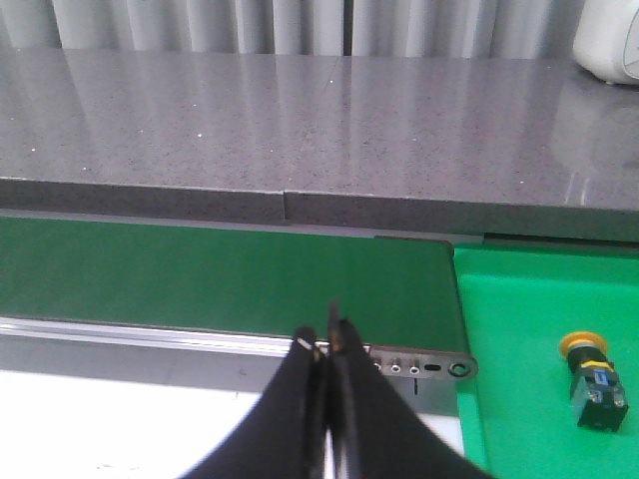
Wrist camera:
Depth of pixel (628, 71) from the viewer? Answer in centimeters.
Roughly 80.8 centimeters.
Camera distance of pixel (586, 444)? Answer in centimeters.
Roughly 38.3 centimeters from the viewpoint.
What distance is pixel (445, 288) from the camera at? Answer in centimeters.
Its depth is about 43.8 centimeters.
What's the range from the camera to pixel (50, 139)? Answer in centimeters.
67.8 centimeters, roughly.
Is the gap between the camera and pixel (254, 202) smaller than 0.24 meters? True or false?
False.
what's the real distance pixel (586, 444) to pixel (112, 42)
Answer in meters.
Just about 1.211 meters.
